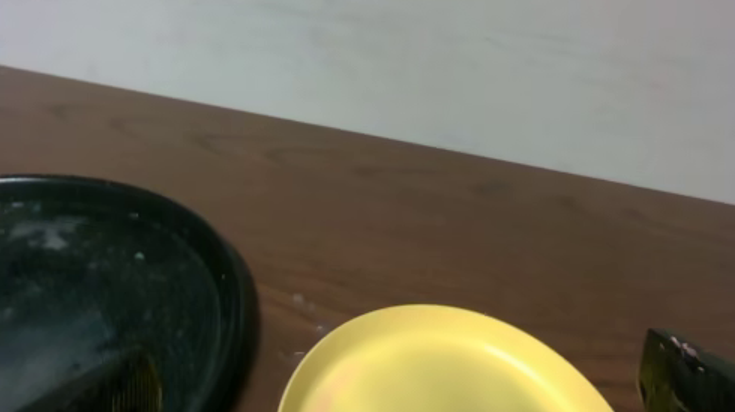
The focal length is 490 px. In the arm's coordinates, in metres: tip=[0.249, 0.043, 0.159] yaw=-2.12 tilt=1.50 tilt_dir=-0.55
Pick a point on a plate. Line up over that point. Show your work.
Plate: pixel (429, 390)
Where the gripper would land: below the picture
Error right in the picture ≈ 0.043 m
Error up in the picture ≈ 0.131 m
Picture right, in the arm's axes = (cos(yaw), sin(yaw)) = (cos(-2.12), sin(-2.12)) = (-0.522, -0.853)
Picture up, in the arm's axes = (-sin(yaw), cos(yaw)) = (0.853, -0.522)
Move = error right × picture right + error up × picture up = 0.043 × (-0.522, -0.853) + 0.131 × (0.853, -0.522) = (0.089, -0.105) m
Target = tip + move = (0.249, 0.043) + (0.089, -0.105) = (0.338, -0.062) m
Distance to move = √(0.089² + (-0.105)²) = 0.138 m
Lined up to begin with (within 0.02 m)? 0.138 ≥ 0.02, so no
